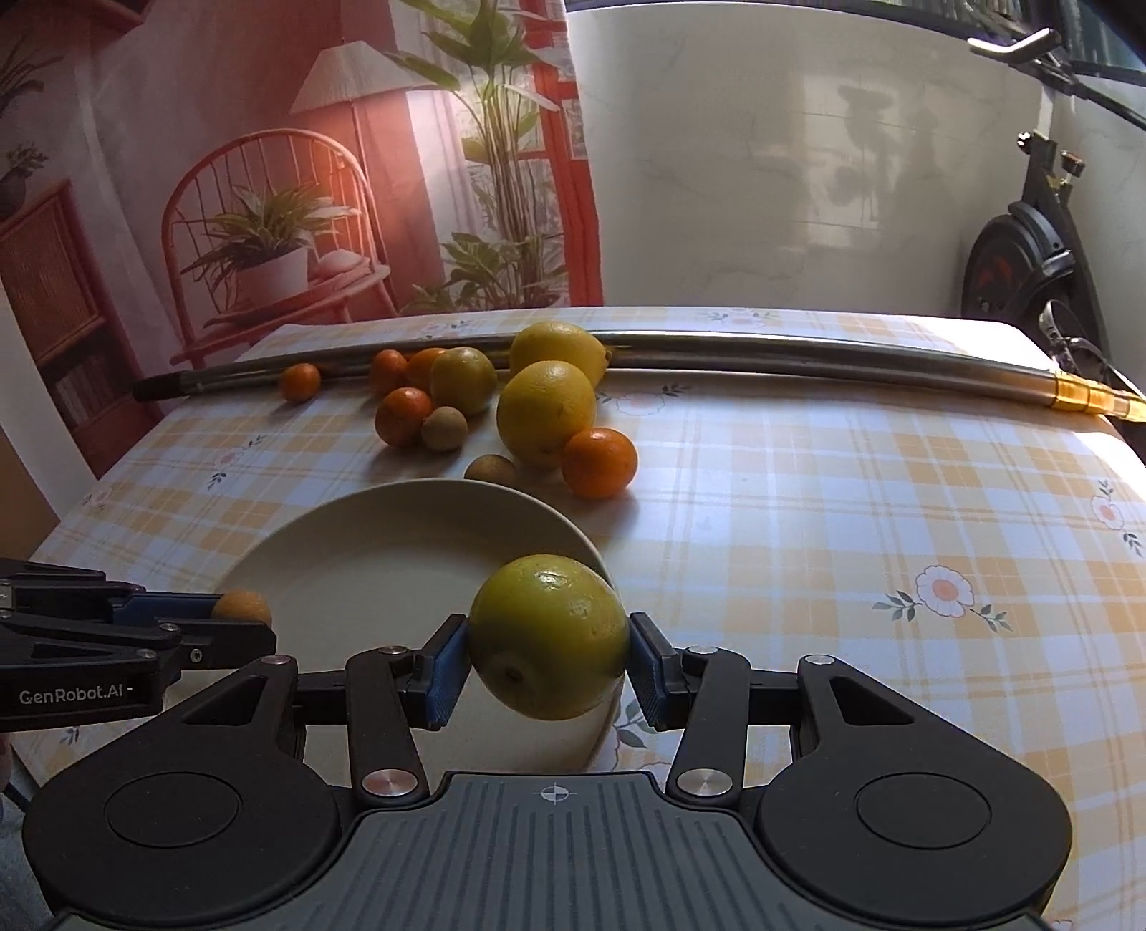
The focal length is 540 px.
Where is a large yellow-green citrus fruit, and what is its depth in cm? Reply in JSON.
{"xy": [550, 636], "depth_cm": 11.6}
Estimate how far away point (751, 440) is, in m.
0.30
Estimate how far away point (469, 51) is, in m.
0.77
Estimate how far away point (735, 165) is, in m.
1.10
